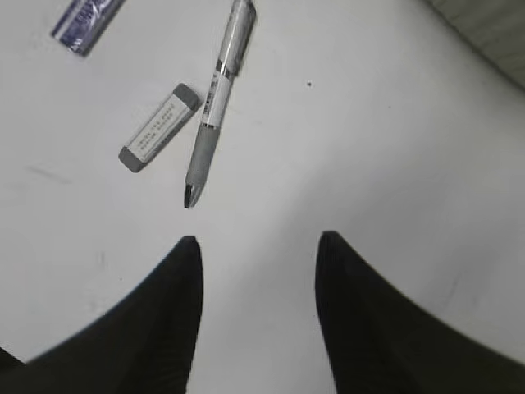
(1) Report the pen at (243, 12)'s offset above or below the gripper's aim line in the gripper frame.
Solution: up by 65mm
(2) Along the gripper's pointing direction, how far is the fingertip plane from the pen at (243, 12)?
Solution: 179mm
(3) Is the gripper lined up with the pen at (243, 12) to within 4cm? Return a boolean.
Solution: false
